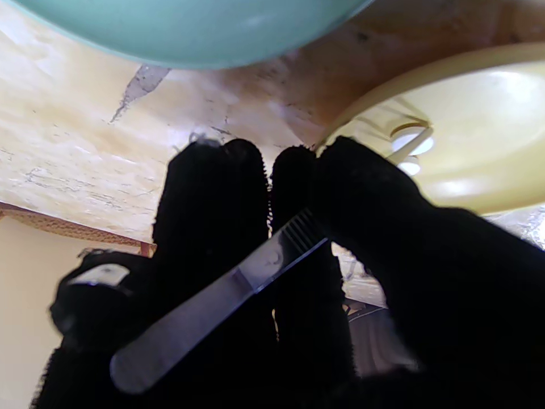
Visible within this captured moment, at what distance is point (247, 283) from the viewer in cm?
7.4

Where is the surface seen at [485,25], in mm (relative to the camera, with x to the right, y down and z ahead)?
(57, -48, 88)

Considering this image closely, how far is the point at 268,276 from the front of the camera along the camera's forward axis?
0.078m

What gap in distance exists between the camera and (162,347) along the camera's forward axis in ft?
0.194

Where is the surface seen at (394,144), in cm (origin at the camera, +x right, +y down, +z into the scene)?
(4.7, -2.3, 12.5)

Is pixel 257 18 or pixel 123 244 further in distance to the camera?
pixel 123 244

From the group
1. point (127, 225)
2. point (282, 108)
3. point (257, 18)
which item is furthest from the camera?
point (127, 225)

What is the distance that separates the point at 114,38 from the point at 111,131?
92mm

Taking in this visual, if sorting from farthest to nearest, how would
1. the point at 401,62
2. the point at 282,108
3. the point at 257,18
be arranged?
the point at 282,108, the point at 401,62, the point at 257,18

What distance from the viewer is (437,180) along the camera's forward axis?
145 mm

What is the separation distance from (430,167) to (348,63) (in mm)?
63

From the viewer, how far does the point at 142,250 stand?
1.234ft

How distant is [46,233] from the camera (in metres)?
0.300

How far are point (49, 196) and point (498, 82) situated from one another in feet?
1.046

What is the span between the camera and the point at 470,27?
8.9 cm

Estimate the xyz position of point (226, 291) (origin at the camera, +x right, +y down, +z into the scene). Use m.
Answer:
(-0.010, 0.020, 0.069)

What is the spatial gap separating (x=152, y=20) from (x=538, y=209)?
0.228 metres

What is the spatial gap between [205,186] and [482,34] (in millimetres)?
87

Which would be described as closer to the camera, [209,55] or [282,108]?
[209,55]

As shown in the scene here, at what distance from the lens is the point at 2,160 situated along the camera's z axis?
20.1 cm

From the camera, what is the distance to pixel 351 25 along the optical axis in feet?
0.295

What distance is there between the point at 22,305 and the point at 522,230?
1.360 feet

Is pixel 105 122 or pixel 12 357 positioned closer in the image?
pixel 105 122
